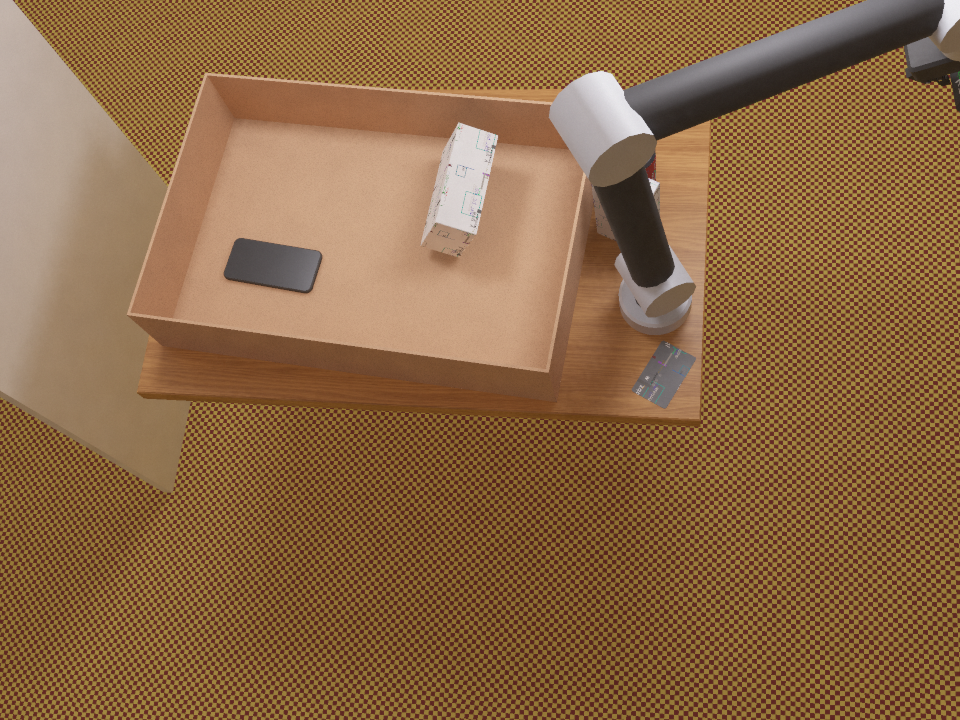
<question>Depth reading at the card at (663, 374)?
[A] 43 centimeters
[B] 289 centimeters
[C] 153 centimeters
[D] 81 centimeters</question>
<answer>C</answer>
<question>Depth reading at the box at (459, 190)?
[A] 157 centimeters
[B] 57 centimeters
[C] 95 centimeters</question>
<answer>A</answer>
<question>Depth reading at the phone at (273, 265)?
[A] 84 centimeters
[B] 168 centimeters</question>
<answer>B</answer>
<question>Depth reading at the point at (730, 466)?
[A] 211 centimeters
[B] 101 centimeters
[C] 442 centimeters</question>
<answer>A</answer>
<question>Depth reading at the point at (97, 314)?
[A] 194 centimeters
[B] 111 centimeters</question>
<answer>A</answer>
